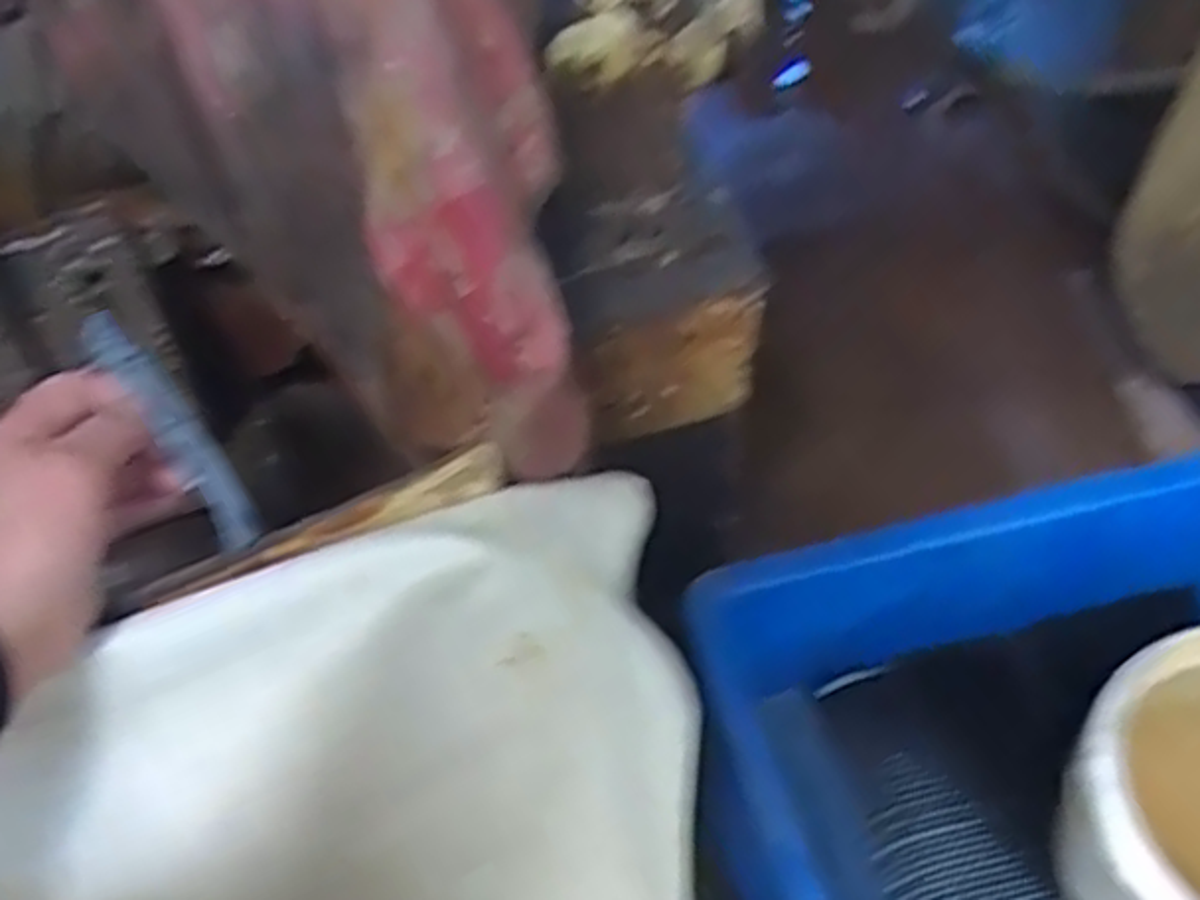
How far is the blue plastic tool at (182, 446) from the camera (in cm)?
50.0
